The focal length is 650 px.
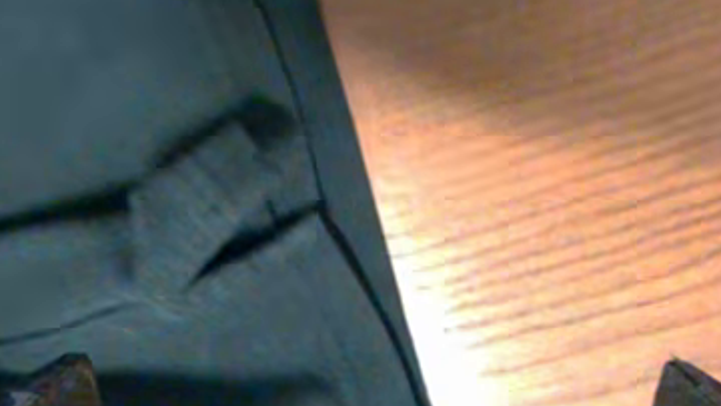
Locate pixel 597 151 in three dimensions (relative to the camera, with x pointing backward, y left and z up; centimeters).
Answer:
(-18.1, -6.7, 1.5)

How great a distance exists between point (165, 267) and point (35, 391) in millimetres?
108

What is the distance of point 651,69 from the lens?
0.177m

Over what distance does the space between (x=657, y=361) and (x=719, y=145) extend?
6.5 cm

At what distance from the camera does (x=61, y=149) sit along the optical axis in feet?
0.622

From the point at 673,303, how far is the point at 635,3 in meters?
0.086

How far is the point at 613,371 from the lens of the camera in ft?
0.621

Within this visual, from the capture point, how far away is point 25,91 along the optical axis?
188 mm

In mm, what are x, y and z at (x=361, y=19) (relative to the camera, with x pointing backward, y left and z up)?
(-180, 0, 52)

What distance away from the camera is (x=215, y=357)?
19.5 centimetres

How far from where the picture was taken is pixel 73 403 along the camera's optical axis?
0.310 feet

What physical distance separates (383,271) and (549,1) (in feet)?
0.292

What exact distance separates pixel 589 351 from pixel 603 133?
0.208ft

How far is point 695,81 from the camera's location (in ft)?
0.580

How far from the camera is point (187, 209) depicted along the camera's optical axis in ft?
0.621

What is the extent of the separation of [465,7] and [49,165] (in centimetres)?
12.8

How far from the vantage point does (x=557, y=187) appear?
0.601 ft

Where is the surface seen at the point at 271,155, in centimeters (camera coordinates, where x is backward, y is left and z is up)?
(-18.6, 2.5, 1.4)
